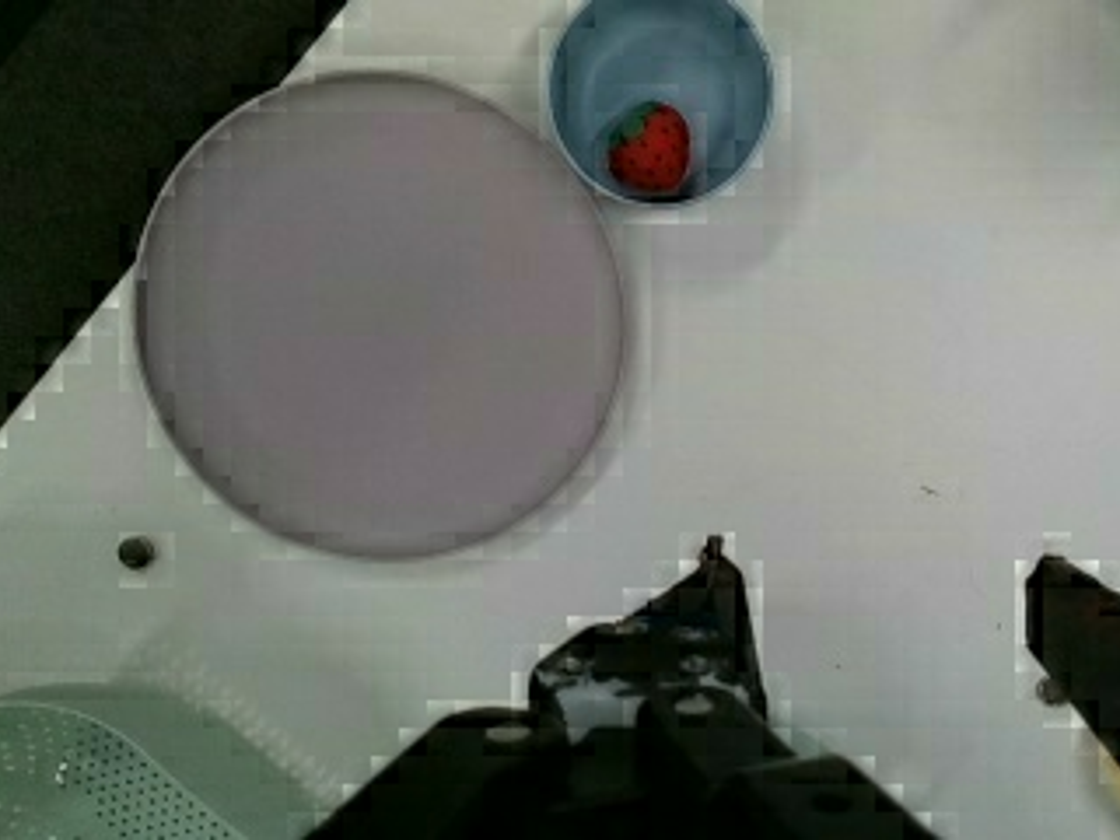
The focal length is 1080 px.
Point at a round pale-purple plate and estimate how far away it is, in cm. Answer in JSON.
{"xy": [379, 316], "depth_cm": 53.8}
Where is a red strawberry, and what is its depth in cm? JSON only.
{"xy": [656, 155], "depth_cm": 52.7}
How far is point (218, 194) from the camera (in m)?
0.517
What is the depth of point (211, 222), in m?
0.518
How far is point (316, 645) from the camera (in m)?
0.548
